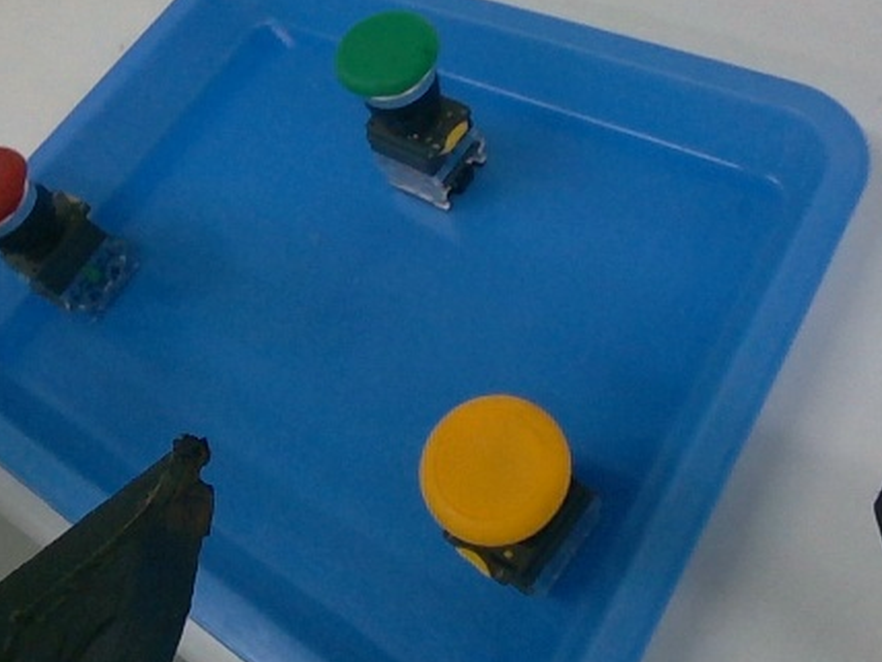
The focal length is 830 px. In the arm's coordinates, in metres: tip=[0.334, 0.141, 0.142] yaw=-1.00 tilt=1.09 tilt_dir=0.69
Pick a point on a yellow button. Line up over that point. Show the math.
Yellow button: at (499, 489)
Spot straight below the gripper: (627, 656)
Offset right in the image ≈ -0.025 m
Offset up in the image ≈ 0.033 m
Image right, in the arm's axes = (cos(yaw), sin(yaw)) = (cos(-1.00), sin(-1.00)) = (0.540, -0.841)
Image up, in the arm's axes = (-sin(yaw), cos(yaw)) = (0.841, 0.540)
Move = offset right × image right + offset up × image up = -0.025 × (0.540, -0.841) + 0.033 × (0.841, 0.540) = (0.014, 0.039) m
Goal = tip + move = (0.334, 0.141) + (0.014, 0.039) = (0.348, 0.180) m
Length of the move = √(0.014² + 0.039²) = 0.041 m
Lined up to begin with (within 0.02 m)? 0.041 ≥ 0.02, so no
